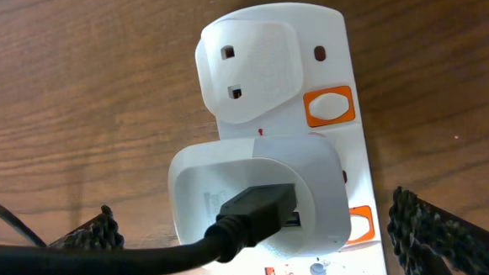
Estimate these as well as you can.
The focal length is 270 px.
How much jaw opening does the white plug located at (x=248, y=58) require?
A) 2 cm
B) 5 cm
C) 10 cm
B
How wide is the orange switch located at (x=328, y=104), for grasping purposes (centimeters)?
2 cm
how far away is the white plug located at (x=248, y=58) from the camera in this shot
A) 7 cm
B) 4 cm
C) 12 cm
C
